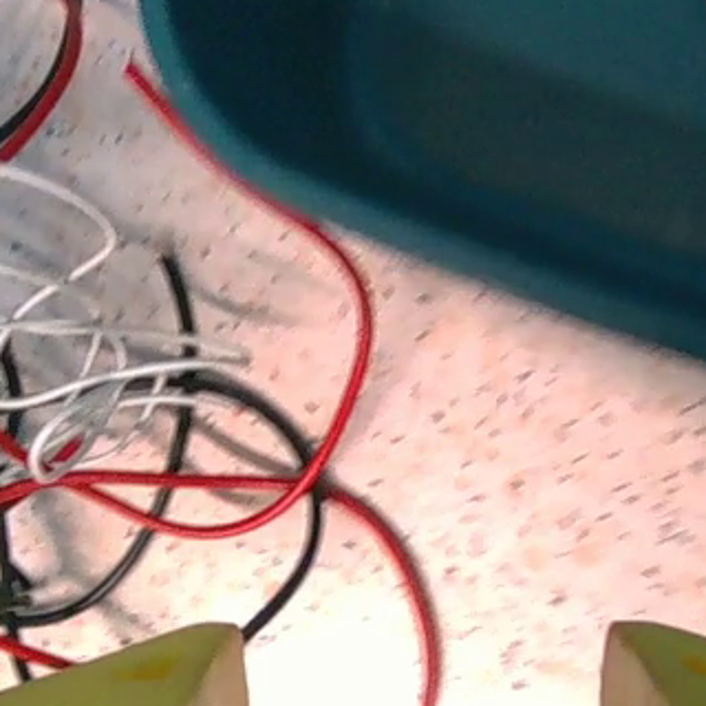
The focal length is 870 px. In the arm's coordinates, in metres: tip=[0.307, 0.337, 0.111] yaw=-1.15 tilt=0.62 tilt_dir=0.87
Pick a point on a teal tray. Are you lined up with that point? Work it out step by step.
Teal tray: at (177, 7)
Going straight down, the gripper lands at: (558, 547)
Offset right in the image ~ -0.051 m
Offset up in the image ~ 0.096 m
Image right, in the arm's axes = (cos(yaw), sin(yaw)) = (cos(-1.15), sin(-1.15)) = (0.408, -0.913)
Image up, in the arm's axes = (-sin(yaw), cos(yaw)) = (0.913, 0.408)
Move = offset right * image right + offset up * image up = -0.051 * (0.408, -0.913) + 0.096 * (0.913, 0.408) = (0.067, 0.086) m
New position = tip + move = (0.307, 0.337) + (0.067, 0.086) = (0.374, 0.423) m
Distance to move = sqrt(0.067**2 + 0.086**2) = 0.109 m
Lined up (within 0.02 m)? 0.109 >= 0.02, so no
